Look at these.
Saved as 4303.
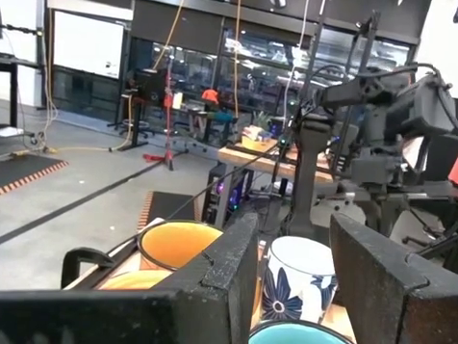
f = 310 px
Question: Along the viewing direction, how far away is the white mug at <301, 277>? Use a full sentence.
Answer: The camera is separated from the white mug at <301, 277> by 32.2 centimeters.

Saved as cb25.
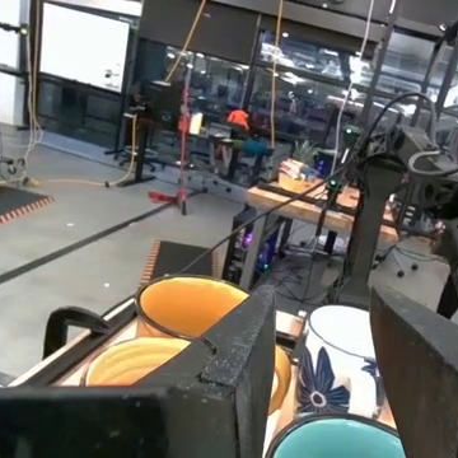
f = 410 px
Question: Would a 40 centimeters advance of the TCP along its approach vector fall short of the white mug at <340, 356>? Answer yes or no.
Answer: no

